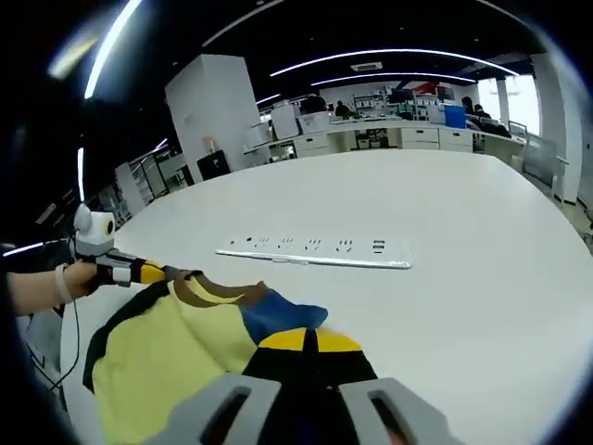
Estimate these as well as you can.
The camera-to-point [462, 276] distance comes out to 0.5ft.
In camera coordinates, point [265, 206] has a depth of 1.4ft.
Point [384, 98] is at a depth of 14.4ft.
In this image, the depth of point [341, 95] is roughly 16.0ft.
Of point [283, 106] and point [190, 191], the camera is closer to point [190, 191].
